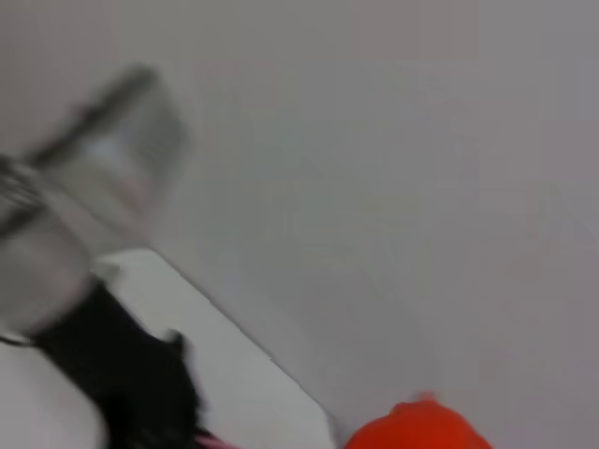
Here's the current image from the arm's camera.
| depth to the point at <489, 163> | 363 millimeters |
